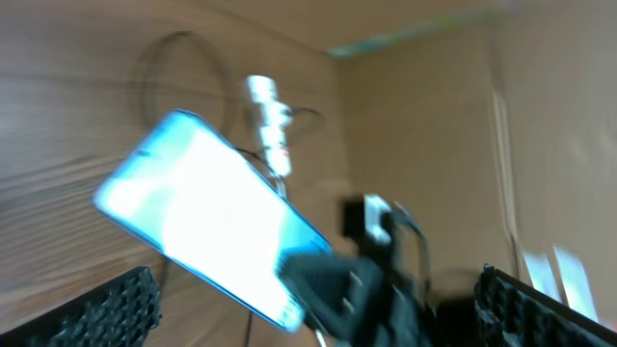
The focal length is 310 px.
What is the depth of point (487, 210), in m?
0.86
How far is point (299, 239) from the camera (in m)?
0.24
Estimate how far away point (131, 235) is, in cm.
40.0
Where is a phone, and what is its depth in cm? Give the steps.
Location: (187, 196)
Edges: (189, 270), (259, 173)
Span in the image = √((259 - 189)² + (270 - 173)²) = 120 px
Actual span ≈ 7.6 cm
Distance from the camera = focal length · actual span / span in the image = 310 · 7.6 / 120 = 19.6 cm
